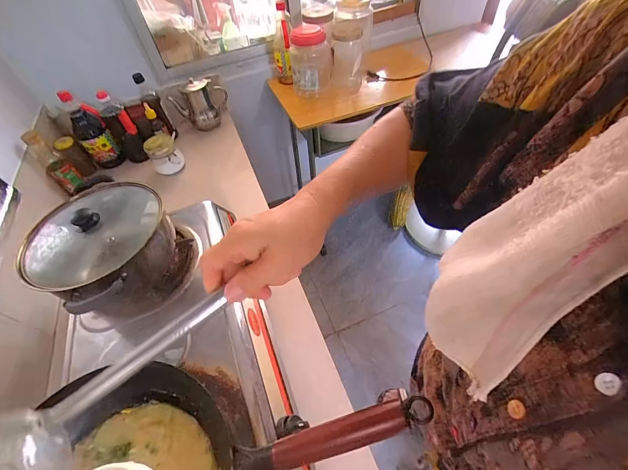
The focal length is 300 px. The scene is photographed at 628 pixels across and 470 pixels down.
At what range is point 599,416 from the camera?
16.5 cm

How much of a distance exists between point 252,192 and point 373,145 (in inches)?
51.25

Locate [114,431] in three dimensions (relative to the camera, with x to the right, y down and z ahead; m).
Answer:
(-0.285, 0.280, 0.432)

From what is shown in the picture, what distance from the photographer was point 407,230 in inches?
61.94

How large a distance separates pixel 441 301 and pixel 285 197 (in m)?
1.49

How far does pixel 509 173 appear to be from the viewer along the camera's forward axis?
24.4 centimetres

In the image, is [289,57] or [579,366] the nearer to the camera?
[579,366]

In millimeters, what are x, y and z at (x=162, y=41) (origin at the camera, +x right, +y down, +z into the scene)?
(-508, -648, 1013)

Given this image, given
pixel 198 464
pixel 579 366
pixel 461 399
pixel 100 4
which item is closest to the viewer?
pixel 579 366

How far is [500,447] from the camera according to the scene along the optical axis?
21.2 centimetres

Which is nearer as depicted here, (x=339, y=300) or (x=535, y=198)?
(x=535, y=198)

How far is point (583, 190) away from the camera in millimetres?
152

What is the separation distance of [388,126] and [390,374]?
1.11 m

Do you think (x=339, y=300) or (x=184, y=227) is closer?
(x=184, y=227)

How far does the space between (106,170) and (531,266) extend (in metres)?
1.24

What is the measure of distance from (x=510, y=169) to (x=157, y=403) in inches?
21.16

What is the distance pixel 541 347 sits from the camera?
19.9 centimetres

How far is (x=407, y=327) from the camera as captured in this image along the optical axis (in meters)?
1.29

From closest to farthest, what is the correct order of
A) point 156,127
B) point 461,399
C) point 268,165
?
point 461,399
point 156,127
point 268,165

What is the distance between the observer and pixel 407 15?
1.20 m

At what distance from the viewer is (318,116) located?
1.04 meters

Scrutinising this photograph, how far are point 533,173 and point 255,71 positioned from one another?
45.30 inches

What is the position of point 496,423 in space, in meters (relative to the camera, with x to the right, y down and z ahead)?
(0.131, 0.136, 0.218)
